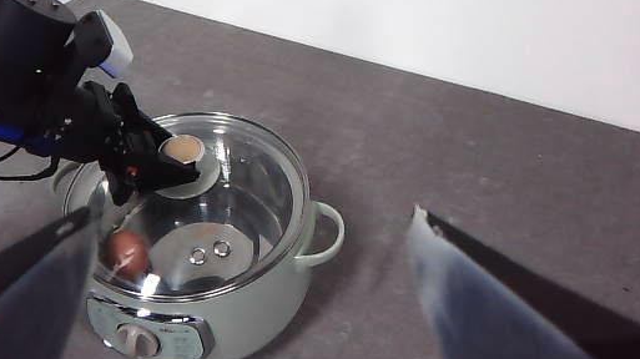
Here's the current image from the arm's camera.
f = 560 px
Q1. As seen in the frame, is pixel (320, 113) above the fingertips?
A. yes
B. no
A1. A. yes

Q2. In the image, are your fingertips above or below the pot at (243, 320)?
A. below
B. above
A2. B. above

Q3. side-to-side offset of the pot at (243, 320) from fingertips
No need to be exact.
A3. left 7 mm

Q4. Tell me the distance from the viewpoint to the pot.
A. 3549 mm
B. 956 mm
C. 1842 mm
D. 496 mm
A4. D. 496 mm

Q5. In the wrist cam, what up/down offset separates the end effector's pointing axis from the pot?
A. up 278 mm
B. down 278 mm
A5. B. down 278 mm

